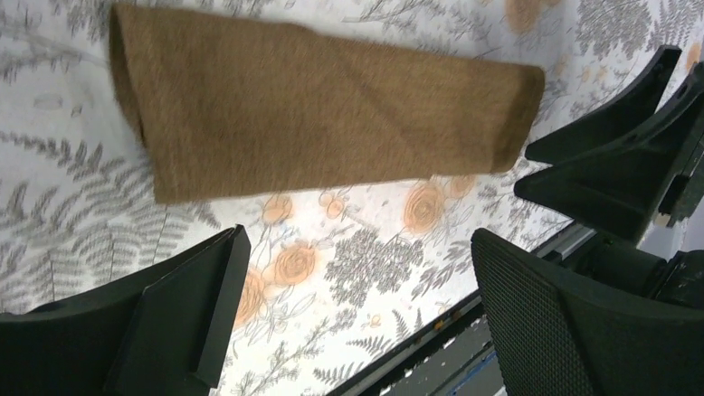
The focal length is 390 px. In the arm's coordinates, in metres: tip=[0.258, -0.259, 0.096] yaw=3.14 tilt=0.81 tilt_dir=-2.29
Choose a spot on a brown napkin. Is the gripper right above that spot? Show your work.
Brown napkin: at (271, 107)
Spot straight below the gripper: (280, 185)
Offset right in the image ≈ -0.002 m
Offset up in the image ≈ 0.041 m
Image right, in the arm's axes = (cos(yaw), sin(yaw)) = (cos(3.14), sin(3.14)) = (-1.000, 0.002)
Image up, in the arm's axes = (-sin(yaw), cos(yaw)) = (-0.002, -1.000)
Move = offset right × image right + offset up × image up = -0.002 × (-1.000, 0.002) + 0.041 × (-0.002, -1.000) = (0.002, -0.041) m
New position = tip + move = (0.258, -0.259) + (0.002, -0.041) = (0.260, -0.300) m
Length of the move = √(0.002² + (-0.041)²) = 0.041 m
Lined up (within 0.02 m)? 0.041 ≥ 0.02, so no
